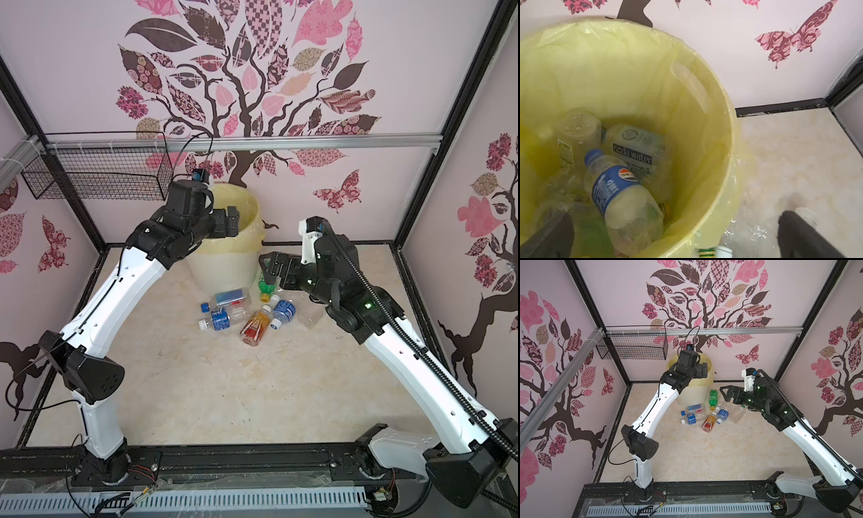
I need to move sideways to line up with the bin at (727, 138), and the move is 5.5 centimeters right.
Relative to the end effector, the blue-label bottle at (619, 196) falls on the left.
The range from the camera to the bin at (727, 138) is 21.4 centimeters.
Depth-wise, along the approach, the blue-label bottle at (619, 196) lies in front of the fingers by 10.8 centimeters.
